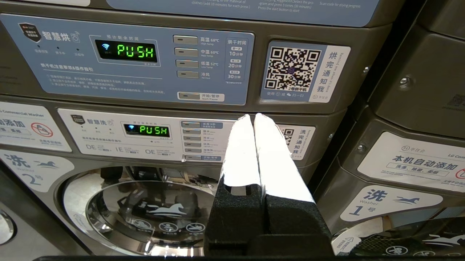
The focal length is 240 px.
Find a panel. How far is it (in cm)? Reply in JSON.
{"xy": [127, 57], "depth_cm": 28.8}
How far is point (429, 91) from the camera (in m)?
0.310
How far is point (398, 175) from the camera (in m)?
0.422
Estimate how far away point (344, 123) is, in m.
0.442
